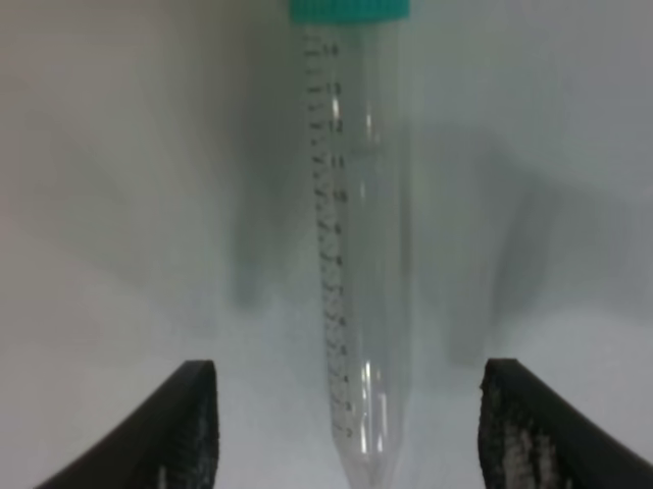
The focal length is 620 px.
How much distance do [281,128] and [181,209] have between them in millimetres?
28

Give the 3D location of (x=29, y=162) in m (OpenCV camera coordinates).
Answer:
(-0.064, -0.018, 0.133)

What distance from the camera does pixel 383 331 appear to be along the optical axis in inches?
5.34

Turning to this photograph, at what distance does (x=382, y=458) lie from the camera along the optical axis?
14.3 centimetres

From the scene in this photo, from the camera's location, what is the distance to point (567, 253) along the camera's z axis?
12.7cm

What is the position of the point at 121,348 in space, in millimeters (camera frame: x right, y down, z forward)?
(-47, 24, 142)

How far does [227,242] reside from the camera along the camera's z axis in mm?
134

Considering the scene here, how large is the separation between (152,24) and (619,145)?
0.09m

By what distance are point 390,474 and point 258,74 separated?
0.305 feet

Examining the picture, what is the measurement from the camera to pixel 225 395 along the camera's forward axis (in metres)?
0.14

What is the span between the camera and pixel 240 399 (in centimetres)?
14.2

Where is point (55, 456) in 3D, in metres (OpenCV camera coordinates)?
(-0.066, 0.051, 0.151)

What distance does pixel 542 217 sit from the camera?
126 millimetres

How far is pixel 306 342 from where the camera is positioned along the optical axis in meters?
0.14

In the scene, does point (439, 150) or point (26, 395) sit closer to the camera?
point (439, 150)

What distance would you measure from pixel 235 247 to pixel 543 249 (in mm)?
64

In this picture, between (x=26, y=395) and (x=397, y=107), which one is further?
(x=26, y=395)

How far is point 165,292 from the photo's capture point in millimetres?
138

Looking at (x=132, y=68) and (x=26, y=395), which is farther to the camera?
(x=26, y=395)

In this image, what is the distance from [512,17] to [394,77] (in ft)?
0.08
